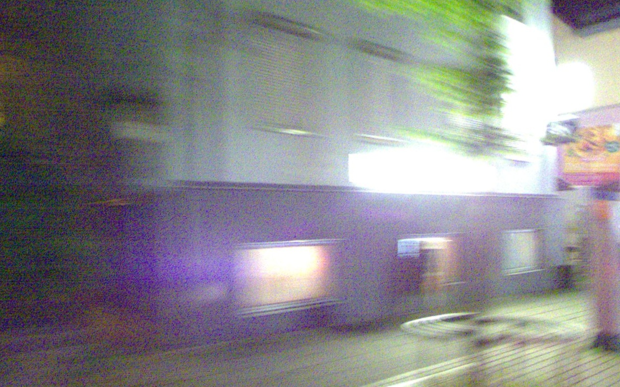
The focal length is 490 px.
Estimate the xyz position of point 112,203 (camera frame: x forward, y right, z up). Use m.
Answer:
(6.81, -2.71, -0.14)

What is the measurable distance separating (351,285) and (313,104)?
2.50m

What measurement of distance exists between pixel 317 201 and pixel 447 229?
2845 millimetres

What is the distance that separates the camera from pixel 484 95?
3.84 metres

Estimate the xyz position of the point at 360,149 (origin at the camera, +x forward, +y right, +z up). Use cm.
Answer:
(737, 76, 64)

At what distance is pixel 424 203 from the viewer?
791 cm

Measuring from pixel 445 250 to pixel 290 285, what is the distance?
11.0ft

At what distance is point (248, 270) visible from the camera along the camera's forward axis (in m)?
5.91

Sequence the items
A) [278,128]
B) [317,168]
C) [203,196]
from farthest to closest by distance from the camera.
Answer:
[317,168] → [278,128] → [203,196]

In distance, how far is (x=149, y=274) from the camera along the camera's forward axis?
19.5ft

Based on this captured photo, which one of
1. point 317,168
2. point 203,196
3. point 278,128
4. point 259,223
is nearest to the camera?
point 203,196

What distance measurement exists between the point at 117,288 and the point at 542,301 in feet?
23.0

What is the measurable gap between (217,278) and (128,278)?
1.53 metres

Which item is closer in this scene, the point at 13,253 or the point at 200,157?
the point at 13,253

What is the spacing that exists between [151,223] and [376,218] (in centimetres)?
329

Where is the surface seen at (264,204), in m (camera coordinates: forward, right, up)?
(6.09, -0.56, -0.13)

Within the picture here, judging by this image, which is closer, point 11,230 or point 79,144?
point 11,230

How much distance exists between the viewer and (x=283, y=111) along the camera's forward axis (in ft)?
21.4

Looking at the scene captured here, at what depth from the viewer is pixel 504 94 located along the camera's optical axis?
3.77 m

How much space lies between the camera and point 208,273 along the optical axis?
5.59 meters

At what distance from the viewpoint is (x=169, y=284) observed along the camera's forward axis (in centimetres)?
561

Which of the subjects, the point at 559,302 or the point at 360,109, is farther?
the point at 559,302

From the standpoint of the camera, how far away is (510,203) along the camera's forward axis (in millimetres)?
9552
